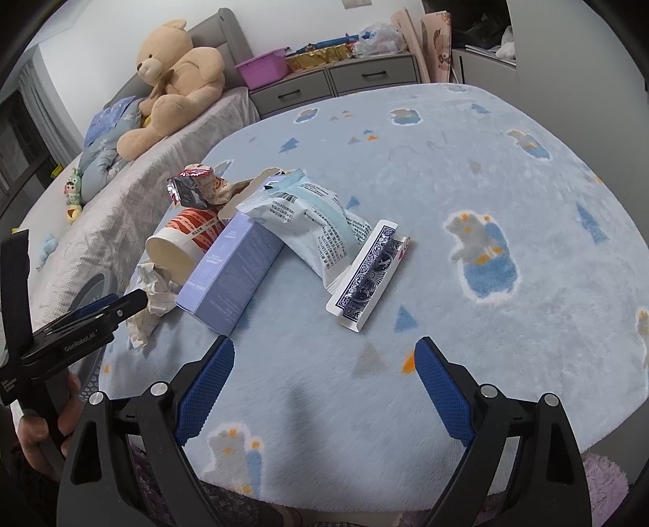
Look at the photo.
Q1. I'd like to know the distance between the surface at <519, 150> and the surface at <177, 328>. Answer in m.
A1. 0.449 m

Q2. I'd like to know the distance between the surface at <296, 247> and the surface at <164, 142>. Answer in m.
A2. 1.009 m

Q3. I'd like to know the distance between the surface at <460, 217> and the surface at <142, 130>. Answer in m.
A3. 1.390 m

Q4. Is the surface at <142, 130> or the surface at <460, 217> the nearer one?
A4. the surface at <460, 217>

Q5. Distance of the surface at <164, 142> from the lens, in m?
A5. 0.771 m

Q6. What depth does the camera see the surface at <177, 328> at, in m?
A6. 0.210 m

